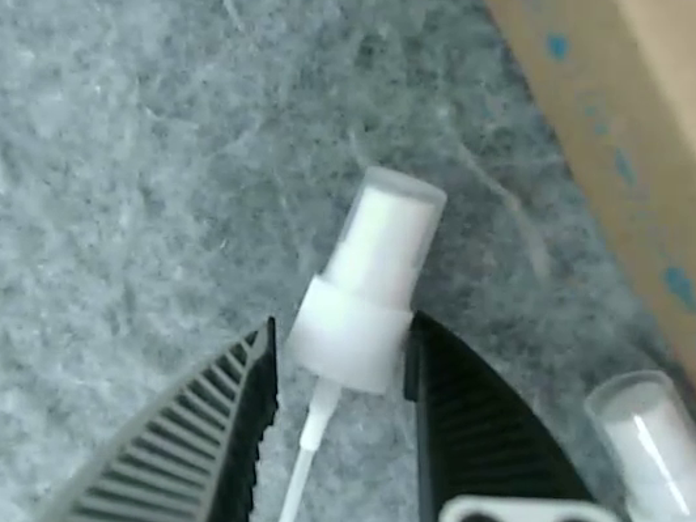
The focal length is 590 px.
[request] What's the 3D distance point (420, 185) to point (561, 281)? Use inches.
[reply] 1.6
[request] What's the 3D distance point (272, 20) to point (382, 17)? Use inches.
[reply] 1.0
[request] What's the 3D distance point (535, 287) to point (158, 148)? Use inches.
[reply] 3.6
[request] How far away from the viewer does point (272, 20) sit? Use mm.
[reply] 135
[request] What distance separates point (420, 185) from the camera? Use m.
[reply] 0.129
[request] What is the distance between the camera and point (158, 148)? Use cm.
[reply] 13.8
